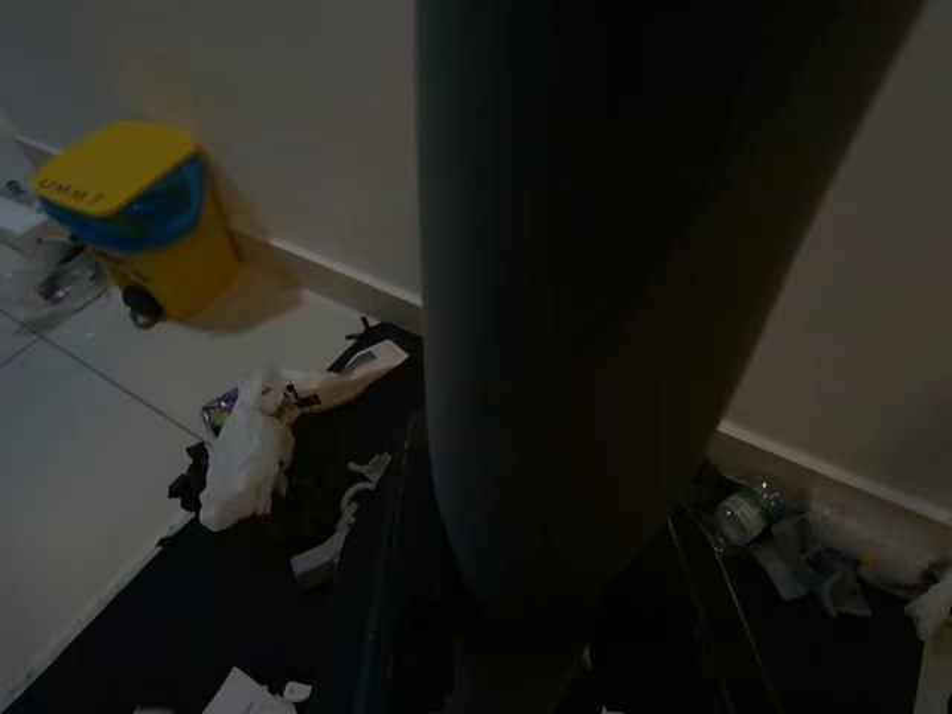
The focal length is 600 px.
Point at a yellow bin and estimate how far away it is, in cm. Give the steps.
Position in the image: (156, 194)
Edge pixels: (88, 136), (215, 294)
Apparent size = sqrt((215 - 88)^2 + (294 - 136)^2) = 203 px
Real size ≈ 26.6 cm
Distance = focal length * real size / apparent size = 600 * 26.6 / 203 = 78.6 cm
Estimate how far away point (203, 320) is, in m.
0.848
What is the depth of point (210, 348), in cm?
81.5
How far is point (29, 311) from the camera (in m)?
0.879
